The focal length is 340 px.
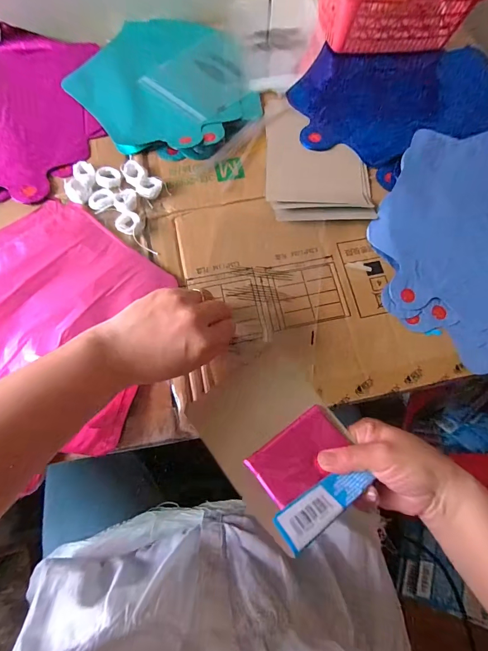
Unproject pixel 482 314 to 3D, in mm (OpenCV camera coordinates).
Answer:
(250, -12, 351)

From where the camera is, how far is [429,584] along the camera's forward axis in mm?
553

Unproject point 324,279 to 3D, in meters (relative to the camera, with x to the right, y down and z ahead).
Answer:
(0.087, -0.050, 0.362)

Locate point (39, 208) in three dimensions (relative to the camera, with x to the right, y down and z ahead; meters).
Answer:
(-0.237, -0.135, 0.388)

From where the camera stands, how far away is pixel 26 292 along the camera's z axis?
34.9cm

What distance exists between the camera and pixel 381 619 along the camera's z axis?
1.175 feet

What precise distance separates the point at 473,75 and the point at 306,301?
40.9 cm

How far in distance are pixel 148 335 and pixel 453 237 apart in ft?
1.127

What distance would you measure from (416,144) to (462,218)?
10.4cm

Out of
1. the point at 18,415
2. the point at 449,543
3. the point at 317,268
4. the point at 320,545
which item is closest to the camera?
the point at 18,415

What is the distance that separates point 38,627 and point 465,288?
537 millimetres

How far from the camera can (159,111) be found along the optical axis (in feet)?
1.436

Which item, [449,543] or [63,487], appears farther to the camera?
[63,487]

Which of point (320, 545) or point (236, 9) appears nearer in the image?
point (320, 545)

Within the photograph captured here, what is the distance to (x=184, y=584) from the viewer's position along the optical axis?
312mm

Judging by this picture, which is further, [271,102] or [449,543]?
[271,102]

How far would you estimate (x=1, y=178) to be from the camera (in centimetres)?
39.4

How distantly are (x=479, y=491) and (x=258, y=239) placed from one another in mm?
306

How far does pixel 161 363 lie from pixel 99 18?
23.48 inches

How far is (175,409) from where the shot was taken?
324 mm

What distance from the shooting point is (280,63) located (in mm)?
465

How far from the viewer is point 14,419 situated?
22.1 centimetres

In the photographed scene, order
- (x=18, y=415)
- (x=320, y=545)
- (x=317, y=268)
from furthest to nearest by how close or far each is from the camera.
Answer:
(x=320, y=545) > (x=317, y=268) > (x=18, y=415)
